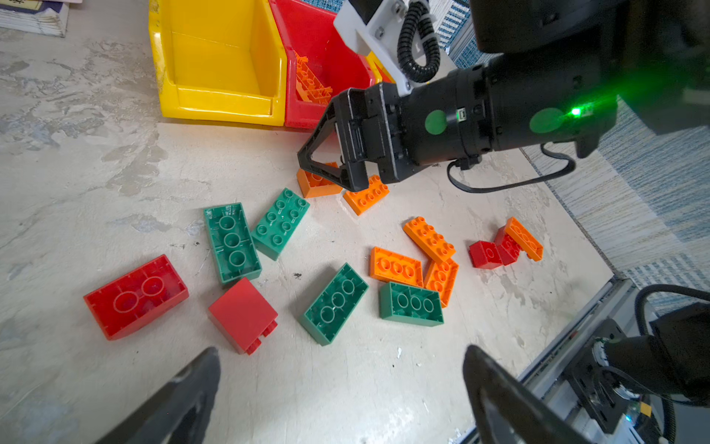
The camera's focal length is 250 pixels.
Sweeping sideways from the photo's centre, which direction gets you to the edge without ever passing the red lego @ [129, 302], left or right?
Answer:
right
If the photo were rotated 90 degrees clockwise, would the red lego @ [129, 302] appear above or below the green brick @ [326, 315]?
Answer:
above
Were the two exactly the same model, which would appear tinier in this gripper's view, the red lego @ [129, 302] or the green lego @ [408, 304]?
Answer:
the green lego
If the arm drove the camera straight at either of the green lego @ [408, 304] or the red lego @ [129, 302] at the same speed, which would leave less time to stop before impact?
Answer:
the red lego
